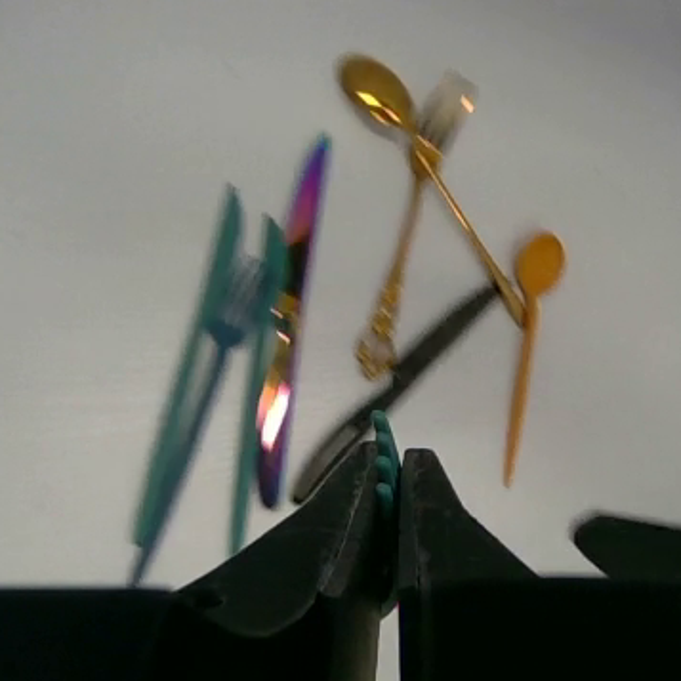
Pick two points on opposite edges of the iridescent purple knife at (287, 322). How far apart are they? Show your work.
Actual size ≈ 20.1 cm
Endpoints: (263, 503), (311, 149)
Apparent size = √((311 - 263)² + (503 - 149)²) = 357 px
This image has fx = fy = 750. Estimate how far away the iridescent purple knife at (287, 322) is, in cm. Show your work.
Distance from the camera = focal length · actual size / apparent size = 750 · 20.1 / 357 = 42.2 cm
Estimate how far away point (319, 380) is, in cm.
41.6
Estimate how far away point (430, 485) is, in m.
0.12
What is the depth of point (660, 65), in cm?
65.8
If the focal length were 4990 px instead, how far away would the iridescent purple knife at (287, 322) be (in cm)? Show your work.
Distance from the camera = focal length · actual size / apparent size = 4990 · 20.1 / 357 = 280.9 cm
